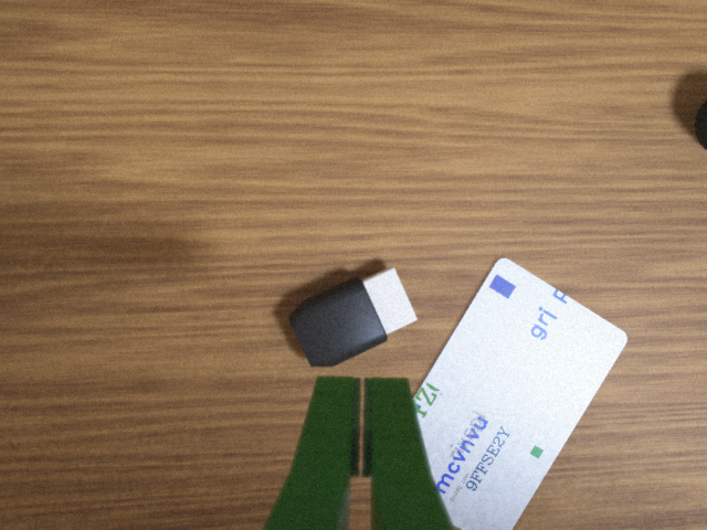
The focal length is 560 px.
[request] Under 400 mm from the camera, the card at (509,394)? (Y/N)
[reply] Y
[request] Please tell me the depth of the surface at (581,219) as seen from the camera. Reply in plain English.
[reply] About 186 mm.
[request] How far away from the viewer does the plug at (350,318) sit? Reply in plain English.
[reply] 170 mm, roughly.
[request] What depth would a depth sensor at the camera report for the surface at (594,433)? Reply in plain English.
[reply] The surface at (594,433) sits about 192 mm away.
[request] How far away from the viewer does the surface at (467,382) sit? Reply in plain English.
[reply] Looks like 185 mm.
